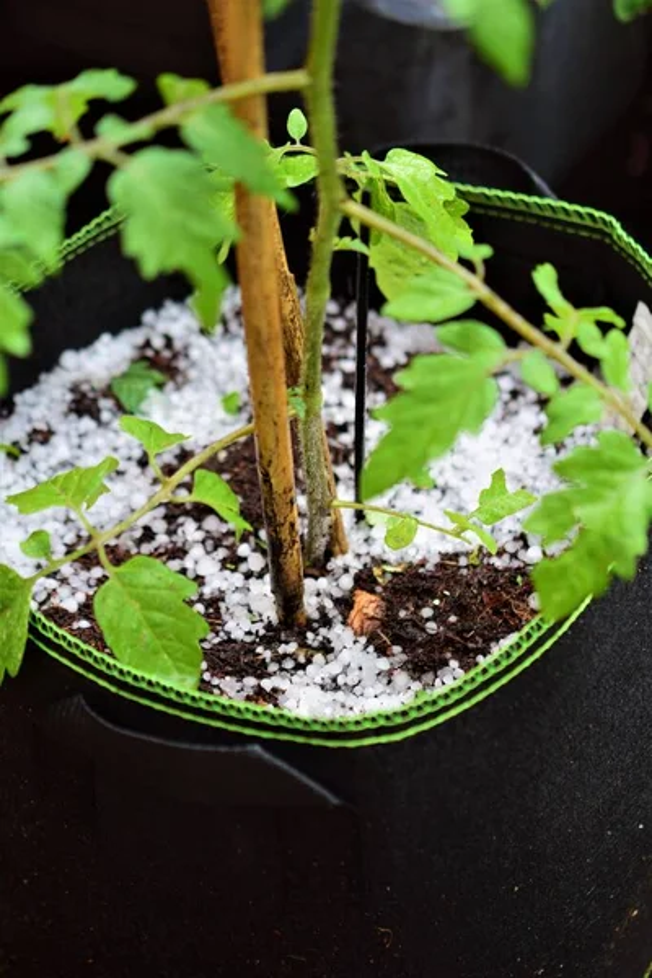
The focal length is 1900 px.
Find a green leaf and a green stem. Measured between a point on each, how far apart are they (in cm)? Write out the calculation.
Green leaf: at (173, 220), depth ≈ 63.8 cm
Green stem: at (147, 506), depth ≈ 85.7 cm
Difference in the image plane ≈ 10.2 cm
Depth difference = 85.7 − 63.8 = 21.9 cm
Straight-line distance = √(difference in the image plane² + depth difference²) = √(10.2² + 21.9²) = 24.2 cm
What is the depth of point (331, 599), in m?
1.02
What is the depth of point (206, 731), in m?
0.81
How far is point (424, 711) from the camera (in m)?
0.81
